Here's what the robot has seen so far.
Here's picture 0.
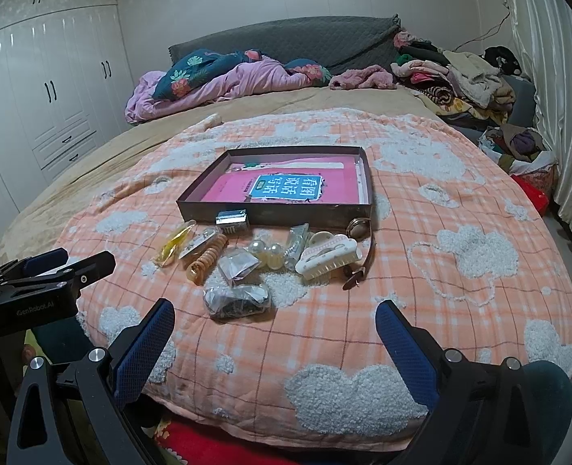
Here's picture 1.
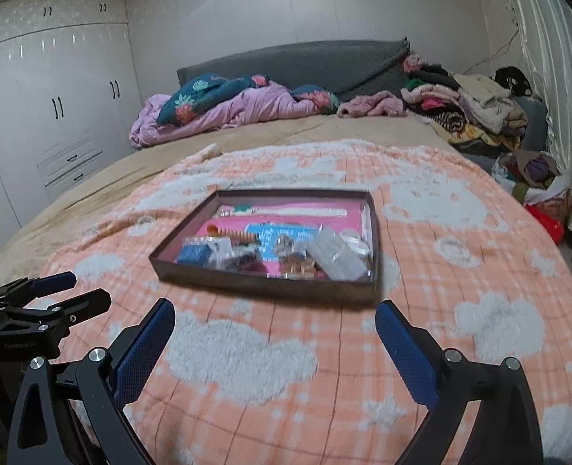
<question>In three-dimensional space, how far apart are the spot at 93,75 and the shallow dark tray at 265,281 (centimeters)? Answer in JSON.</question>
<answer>{"result_cm": 288.3}</answer>
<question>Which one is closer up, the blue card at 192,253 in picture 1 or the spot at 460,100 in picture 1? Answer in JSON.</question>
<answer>{"result": "blue card at 192,253 in picture 1"}</answer>
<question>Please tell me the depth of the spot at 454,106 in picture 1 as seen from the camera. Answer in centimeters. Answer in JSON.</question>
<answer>{"result_cm": 117.4}</answer>
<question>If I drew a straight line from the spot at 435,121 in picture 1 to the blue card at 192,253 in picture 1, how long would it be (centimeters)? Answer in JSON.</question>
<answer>{"result_cm": 160.3}</answer>
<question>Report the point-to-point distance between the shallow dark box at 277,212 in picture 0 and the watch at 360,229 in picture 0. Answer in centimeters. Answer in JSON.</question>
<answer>{"result_cm": 11.7}</answer>
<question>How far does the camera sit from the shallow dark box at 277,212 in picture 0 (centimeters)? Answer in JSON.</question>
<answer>{"result_cm": 34.8}</answer>
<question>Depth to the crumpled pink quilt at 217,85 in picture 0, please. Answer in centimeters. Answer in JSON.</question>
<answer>{"result_cm": 140.1}</answer>
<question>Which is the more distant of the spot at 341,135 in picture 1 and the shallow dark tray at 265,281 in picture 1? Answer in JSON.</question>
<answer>{"result": "spot at 341,135 in picture 1"}</answer>
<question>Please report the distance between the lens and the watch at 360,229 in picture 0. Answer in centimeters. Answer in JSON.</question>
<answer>{"result_cm": 32.4}</answer>
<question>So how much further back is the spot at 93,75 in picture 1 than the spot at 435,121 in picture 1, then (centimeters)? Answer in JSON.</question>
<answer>{"result_cm": 32.9}</answer>
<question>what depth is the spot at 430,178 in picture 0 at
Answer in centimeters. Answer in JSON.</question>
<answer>{"result_cm": 42.4}</answer>
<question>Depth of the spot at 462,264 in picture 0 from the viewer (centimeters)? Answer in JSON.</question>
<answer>{"result_cm": 26.8}</answer>
